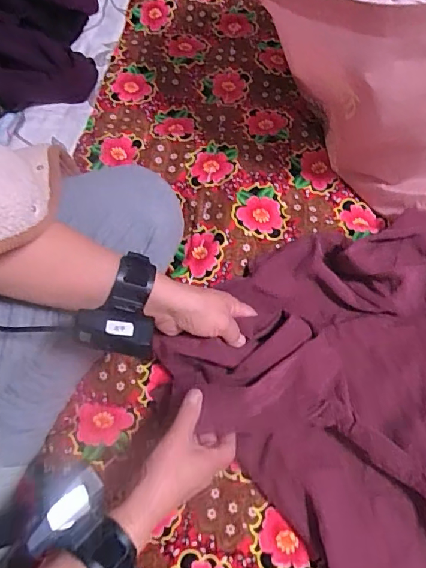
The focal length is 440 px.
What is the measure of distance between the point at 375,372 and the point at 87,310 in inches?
12.89

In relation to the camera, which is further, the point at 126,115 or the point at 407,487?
the point at 126,115

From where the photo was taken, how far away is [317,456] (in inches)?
20.33

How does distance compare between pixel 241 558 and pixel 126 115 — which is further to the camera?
pixel 126 115

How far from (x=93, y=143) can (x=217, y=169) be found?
0.617 feet

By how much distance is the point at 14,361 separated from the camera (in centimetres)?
49.0

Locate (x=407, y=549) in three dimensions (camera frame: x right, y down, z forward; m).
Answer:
(0.195, 0.255, 0.482)

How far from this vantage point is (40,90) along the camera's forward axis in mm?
660

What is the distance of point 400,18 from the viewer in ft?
1.103

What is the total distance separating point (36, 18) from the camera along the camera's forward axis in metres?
0.658

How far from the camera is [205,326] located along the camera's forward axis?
46.4cm

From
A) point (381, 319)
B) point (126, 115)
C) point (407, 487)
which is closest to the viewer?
point (407, 487)

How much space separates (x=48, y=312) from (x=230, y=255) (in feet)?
0.744

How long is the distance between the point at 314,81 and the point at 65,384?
18.56 inches

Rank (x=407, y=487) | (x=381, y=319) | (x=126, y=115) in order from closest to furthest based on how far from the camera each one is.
(x=407, y=487)
(x=381, y=319)
(x=126, y=115)

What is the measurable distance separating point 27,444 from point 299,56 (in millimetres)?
544

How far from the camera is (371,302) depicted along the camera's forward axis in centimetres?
54.7

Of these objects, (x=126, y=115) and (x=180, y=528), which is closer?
(x=180, y=528)

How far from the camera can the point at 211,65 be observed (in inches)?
27.05

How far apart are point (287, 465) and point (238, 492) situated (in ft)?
0.217

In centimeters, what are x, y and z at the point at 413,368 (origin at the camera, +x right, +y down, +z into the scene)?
(22.8, 9.1, 51.2)

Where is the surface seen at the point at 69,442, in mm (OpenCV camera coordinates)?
(-157, 168, 547)

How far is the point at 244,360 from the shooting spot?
1.655 ft
